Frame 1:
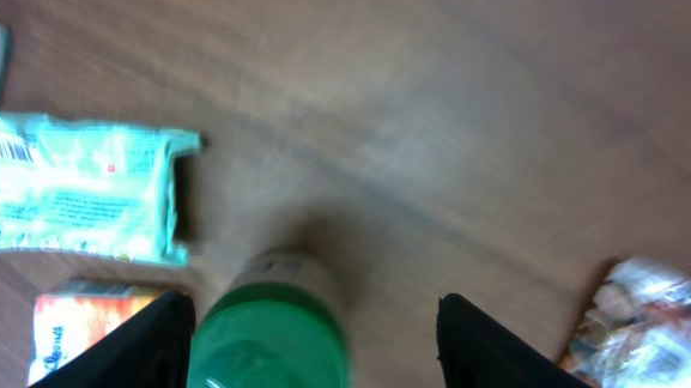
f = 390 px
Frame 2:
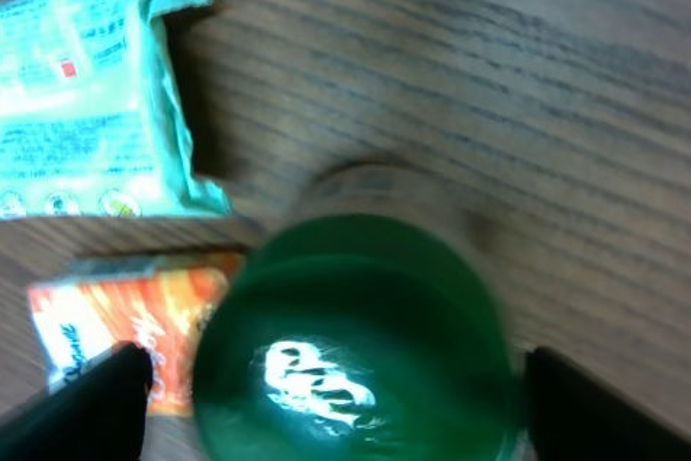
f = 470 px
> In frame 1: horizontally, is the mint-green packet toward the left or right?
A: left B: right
A
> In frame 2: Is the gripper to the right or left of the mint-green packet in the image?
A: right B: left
A
